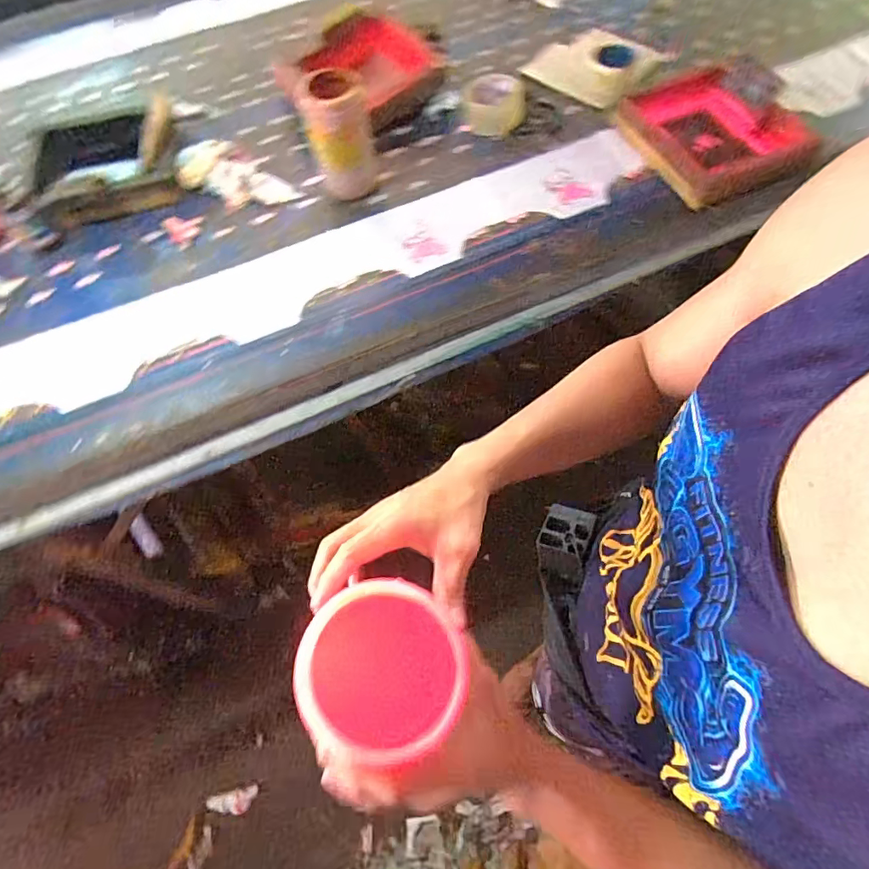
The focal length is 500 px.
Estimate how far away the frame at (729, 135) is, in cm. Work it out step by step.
Opposite edges: (624, 136), (773, 73)
Real size: about 28.3 cm
Size in pixels = sqrt((773 - 624)^2 + (136 - 73)^2) = 162 px
Depth = focal length * real size / size in pixels = 500 * 28.3 / 162 = 87.3 cm
